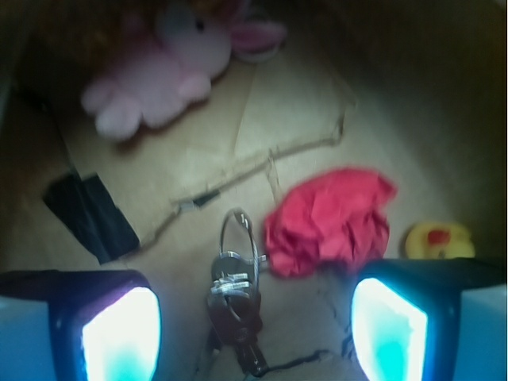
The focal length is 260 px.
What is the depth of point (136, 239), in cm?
13.2
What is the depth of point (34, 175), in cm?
11.9
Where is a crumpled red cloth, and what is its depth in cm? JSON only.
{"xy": [330, 219], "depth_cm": 9.2}
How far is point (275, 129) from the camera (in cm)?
13.8
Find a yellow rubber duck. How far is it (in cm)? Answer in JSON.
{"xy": [439, 239], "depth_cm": 11.1}
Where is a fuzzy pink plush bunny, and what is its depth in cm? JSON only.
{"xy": [171, 65], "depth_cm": 11.6}
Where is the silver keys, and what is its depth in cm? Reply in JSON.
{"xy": [236, 297], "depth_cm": 13.1}
